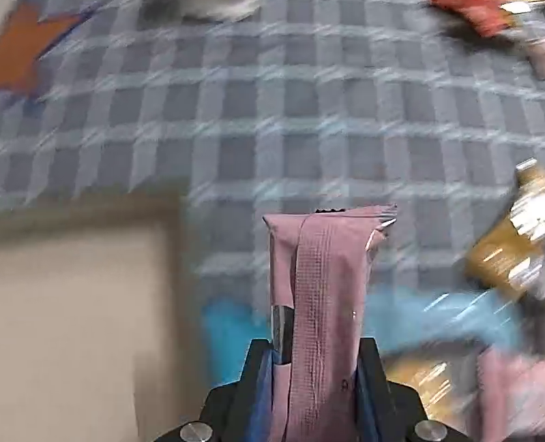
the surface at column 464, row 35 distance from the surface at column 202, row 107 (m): 0.204
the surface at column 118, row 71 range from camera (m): 0.259
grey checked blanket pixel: column 292, row 109
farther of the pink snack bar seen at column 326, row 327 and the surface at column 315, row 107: surface at column 315, row 107
